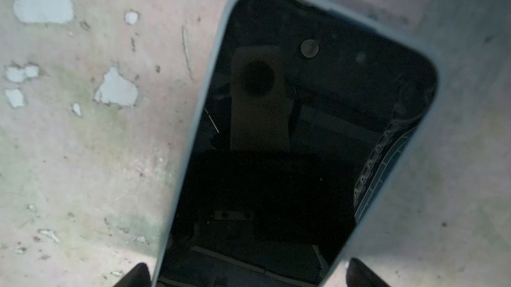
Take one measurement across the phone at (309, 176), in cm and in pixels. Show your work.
Physical span: about 8.3 cm
Edge pixels: (189, 143), (375, 195)
Span in pixels = sqrt((375 - 189)^2 + (195 - 143)^2) = 193 px
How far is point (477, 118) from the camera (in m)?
0.081
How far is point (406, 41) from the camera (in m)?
0.073
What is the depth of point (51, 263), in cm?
10.9
